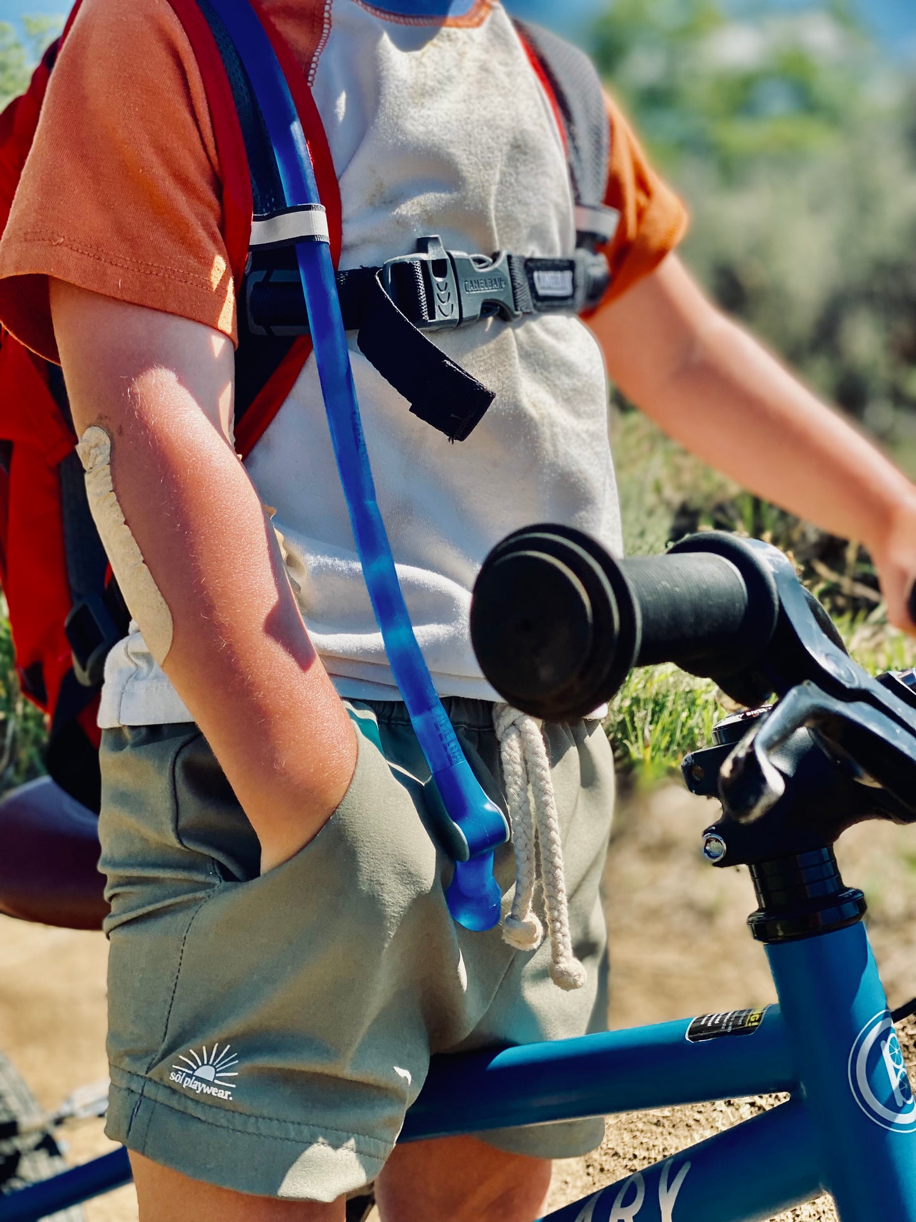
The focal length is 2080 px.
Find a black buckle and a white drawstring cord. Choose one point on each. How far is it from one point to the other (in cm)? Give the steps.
Black buckle: pixel (449, 286), depth: about 90.9 cm
White drawstring cord: pixel (532, 841), depth: about 89.2 cm
Gap across the image: about 24.3 cm
Depth gap = 90.9 - 89.2 = 1.7 cm
Distance = sqrt(gap across the image^2 + depth gap^2) = sqrt(24.3^2 + 1.7^2) = 24.4 cm
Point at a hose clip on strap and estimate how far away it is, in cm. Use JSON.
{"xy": [290, 227], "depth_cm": 85.6}
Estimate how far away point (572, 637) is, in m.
0.683
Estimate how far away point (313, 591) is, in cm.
89.6
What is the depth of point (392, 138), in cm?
91.0
